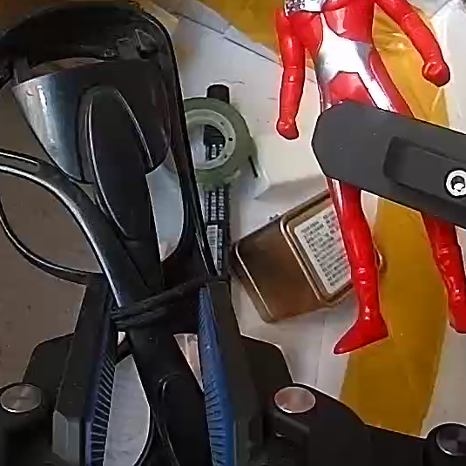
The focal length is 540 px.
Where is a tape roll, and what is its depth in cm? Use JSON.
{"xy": [201, 111], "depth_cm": 27.6}
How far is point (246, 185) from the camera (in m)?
0.285
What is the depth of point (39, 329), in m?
0.221
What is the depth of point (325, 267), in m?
0.227
